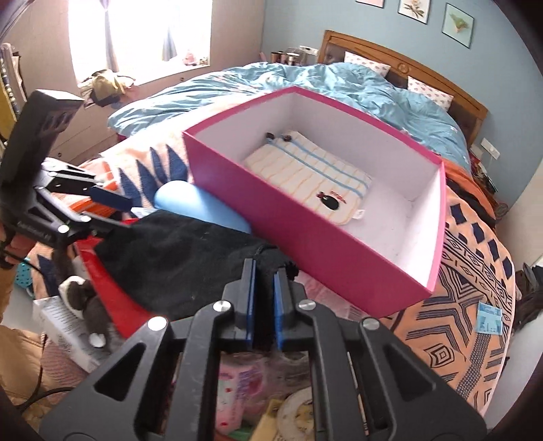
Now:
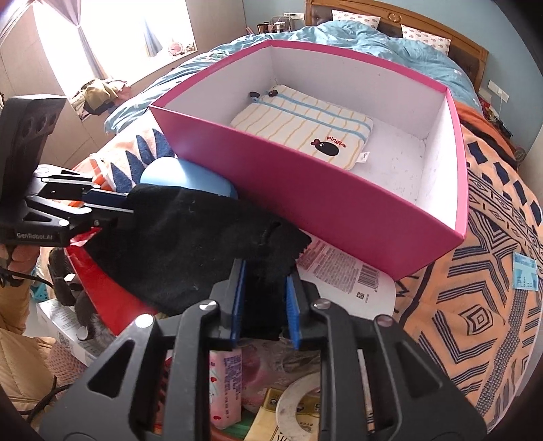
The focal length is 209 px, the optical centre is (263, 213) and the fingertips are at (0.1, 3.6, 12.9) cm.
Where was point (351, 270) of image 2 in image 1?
[341, 309]
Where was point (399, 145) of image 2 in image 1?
[391, 204]
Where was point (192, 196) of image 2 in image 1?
[205, 227]
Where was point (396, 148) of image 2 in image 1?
[387, 208]
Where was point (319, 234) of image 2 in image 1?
[317, 277]
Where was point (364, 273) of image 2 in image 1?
[351, 312]
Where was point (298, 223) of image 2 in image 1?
[300, 265]
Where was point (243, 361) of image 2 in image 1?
[250, 376]
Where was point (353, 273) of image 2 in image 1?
[343, 311]
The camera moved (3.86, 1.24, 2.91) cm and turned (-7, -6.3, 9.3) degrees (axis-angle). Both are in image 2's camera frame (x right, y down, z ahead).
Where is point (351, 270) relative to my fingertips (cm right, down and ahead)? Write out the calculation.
In image 1: (341, 309)
Lens distortion: too large to triangulate
Depth by eye ≈ 13.8 cm
Right of the camera ≈ 6.4 cm
Down from the camera ≈ 4.2 cm
From the fingertips = (right, down, depth) - fingertips = (6.4, 4.2, 13.8) - (0.1, 3.6, 12.9) = (6.3, 0.6, 0.9) cm
Between the fingers? no
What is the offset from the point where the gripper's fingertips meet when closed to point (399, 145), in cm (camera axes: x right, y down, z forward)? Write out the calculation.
In image 1: (391, 204)
Lens distortion: too large to triangulate
Depth by eye ≈ 23.9 cm
Right of the camera ≈ 19.4 cm
Down from the camera ≈ -9.7 cm
From the fingertips = (right, down, depth) - fingertips = (19.4, -9.7, 23.9) - (0.1, 3.6, 12.9) = (19.3, -13.3, 11.0) cm
Between the fingers? no
